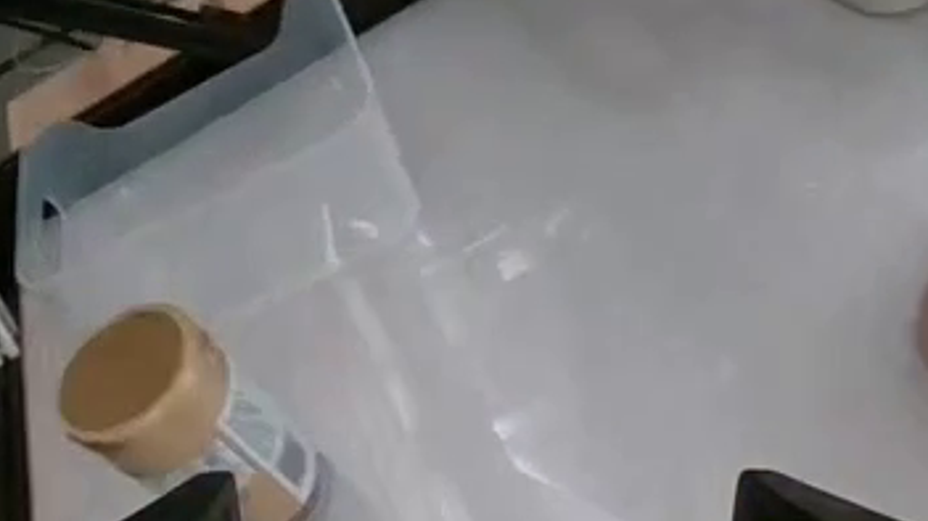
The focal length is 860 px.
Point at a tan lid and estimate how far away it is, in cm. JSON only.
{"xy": [144, 387], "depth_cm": 29.6}
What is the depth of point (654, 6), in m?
0.481
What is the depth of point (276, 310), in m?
0.459
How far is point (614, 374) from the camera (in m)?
0.363
